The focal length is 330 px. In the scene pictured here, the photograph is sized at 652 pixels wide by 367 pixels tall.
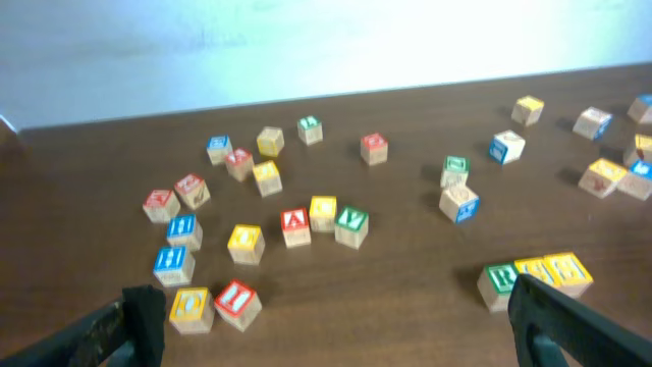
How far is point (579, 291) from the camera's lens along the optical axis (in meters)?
0.32

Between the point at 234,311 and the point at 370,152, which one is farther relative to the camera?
the point at 370,152

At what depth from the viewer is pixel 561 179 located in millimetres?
440

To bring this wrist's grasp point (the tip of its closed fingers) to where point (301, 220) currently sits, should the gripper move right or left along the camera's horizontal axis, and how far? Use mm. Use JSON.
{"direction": "left", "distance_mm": 28}

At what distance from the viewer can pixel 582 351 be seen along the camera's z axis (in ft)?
0.21

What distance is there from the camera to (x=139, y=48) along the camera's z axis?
560 mm

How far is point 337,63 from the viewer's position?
23.86 inches

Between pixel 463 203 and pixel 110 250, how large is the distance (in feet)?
1.42

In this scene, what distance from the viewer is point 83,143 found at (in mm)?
592

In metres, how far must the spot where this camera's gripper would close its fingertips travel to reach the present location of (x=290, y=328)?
0.25

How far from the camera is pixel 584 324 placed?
0.214 ft

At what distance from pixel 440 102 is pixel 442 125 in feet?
0.25

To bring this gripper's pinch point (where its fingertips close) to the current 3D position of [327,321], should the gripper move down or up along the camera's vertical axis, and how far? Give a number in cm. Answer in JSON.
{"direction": "down", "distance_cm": 10.1}

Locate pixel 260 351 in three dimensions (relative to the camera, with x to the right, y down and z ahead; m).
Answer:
(-0.062, 0.156, 0.308)

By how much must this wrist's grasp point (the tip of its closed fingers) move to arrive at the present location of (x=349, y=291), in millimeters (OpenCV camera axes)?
(26, 78, 251)

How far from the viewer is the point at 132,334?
7.5cm

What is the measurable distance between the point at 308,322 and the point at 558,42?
672 millimetres

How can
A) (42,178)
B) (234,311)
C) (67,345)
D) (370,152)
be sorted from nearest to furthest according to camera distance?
(67,345) < (234,311) < (370,152) < (42,178)

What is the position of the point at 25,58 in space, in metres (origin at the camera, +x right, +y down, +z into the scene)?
(-0.511, -0.214, 0.558)

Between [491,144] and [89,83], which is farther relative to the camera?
[89,83]

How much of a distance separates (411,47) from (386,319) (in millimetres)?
478

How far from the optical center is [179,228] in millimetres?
384

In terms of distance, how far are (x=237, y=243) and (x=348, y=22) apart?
0.41 meters

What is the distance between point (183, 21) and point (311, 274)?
0.46m

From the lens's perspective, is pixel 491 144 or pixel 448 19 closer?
pixel 491 144

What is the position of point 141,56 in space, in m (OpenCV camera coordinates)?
(-0.322, -0.221, 0.570)

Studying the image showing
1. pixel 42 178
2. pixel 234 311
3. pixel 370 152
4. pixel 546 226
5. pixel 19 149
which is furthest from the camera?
pixel 19 149
